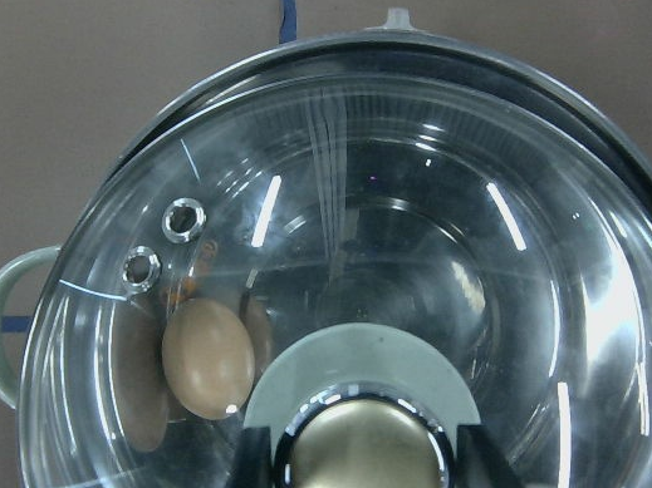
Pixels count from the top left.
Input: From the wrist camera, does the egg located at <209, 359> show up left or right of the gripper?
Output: Confirmed: left.
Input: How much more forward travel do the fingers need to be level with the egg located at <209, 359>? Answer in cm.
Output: About 8.9 centimetres.
